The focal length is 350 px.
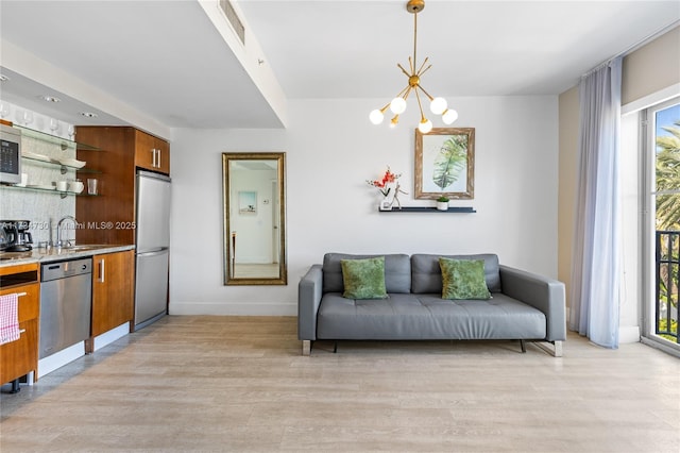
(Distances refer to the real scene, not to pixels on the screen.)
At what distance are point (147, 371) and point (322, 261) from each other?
87.6 inches

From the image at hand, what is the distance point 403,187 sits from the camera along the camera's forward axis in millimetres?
4328

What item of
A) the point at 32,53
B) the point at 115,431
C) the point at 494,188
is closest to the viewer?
the point at 115,431

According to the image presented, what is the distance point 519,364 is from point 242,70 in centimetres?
321

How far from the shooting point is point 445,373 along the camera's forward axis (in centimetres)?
274

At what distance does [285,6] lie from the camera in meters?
2.45

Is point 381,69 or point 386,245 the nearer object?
point 381,69

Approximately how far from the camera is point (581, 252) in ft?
11.9

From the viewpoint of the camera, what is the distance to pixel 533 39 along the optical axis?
9.62 ft

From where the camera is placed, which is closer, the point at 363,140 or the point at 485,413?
the point at 485,413

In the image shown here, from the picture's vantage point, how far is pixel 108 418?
7.00 feet

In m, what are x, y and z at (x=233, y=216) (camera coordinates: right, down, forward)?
(-1.34, -0.13, 4.44)

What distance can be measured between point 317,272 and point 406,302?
0.92m

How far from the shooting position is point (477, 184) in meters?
4.31

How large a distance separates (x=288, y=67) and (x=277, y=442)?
313 centimetres

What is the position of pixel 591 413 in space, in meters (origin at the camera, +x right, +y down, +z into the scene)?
(1.54, 1.15, 2.18)

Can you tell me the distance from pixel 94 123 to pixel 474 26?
3718mm

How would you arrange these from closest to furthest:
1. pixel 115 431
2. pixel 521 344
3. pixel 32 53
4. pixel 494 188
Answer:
1. pixel 115 431
2. pixel 32 53
3. pixel 521 344
4. pixel 494 188

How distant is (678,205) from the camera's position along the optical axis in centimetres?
312

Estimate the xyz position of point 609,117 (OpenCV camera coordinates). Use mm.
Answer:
(2504, -1013, 3297)

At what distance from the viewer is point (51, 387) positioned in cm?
251

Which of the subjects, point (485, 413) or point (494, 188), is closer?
point (485, 413)

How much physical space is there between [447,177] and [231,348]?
3.06 metres
